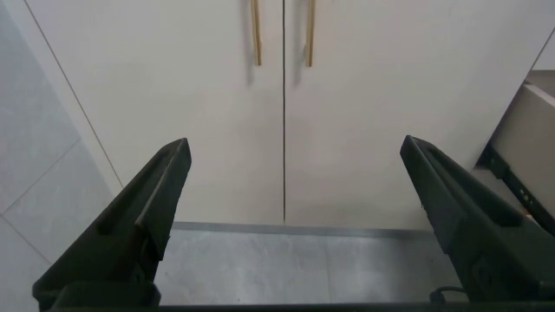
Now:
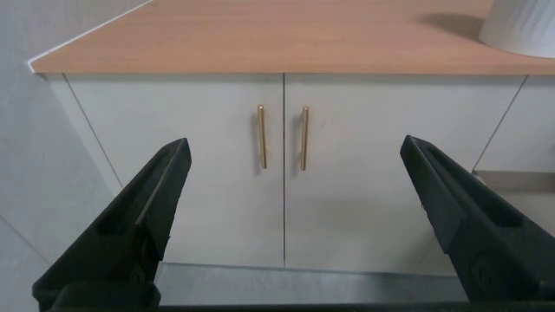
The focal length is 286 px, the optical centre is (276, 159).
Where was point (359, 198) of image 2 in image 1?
[377, 120]
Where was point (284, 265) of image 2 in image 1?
[283, 222]
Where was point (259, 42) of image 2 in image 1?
out of view
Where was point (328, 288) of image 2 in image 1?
[335, 252]
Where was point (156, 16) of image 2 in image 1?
out of view
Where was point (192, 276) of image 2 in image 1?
[177, 241]
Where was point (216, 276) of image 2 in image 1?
[205, 240]
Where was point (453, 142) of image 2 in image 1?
[507, 23]
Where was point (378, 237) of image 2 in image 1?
[398, 180]
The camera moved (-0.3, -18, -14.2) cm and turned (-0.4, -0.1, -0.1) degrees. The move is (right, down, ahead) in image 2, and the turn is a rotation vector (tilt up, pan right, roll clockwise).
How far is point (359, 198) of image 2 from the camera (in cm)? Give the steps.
Same point in image 1: (377, 120)
Lens distortion: small
Corrected for the turn = (377, 120) rotated by (0.4, 0.1, 0.1) degrees = (378, 118)
Disparity in y = 118 - 198 = -80 px
Pixels from centre = 118 - 159 = -41 px
Depth = (focal length * move down - pixels from centre * move ahead) / disparity = (286 * (-18) - (-41) * (-14.2)) / (-80) = (-5148 - 582.2) / (-80) = -5730.2 / (-80) = 71.6 cm
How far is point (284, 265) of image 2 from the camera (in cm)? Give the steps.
Same point in image 1: (283, 222)
Lens distortion: small
Corrected for the turn = (283, 222) rotated by (0.4, 0.1, 0.1) degrees = (283, 220)
Disparity in y = 220 - 265 = -45 px
Pixels from centre = 220 - 159 = 61 px
Depth = (focal length * move down - pixels from centre * move ahead) / disparity = (286 * (-18) - 61 * (-14.2)) / (-45) = (-5148 - (-866.2)) / (-45) = -4281.8 / (-45) = 95.2 cm
